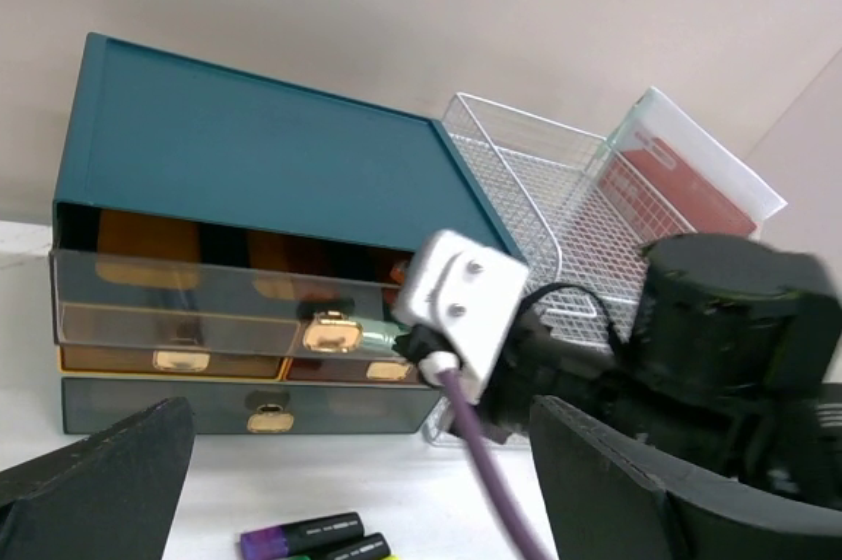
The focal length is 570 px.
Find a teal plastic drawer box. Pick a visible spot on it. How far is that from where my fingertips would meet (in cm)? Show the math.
Where the fingertips would meet: at (356, 408), depth ≈ 14.9 cm
Teal plastic drawer box: at (244, 215), depth ≈ 35.9 cm
Forward = object depth - fingertip depth = 35.9 - 14.9 = 21.0 cm
Right of the fingertips ≈ -7.9 cm
Down from the fingertips ≈ -9.9 cm
Straight-line distance = √(forward² + right² + down²) = √(21.0² + (-7.9)² + (-9.9)²) = 24.5 cm
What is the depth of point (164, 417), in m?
0.132
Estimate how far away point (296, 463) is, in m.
0.522
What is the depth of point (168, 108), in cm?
41.6
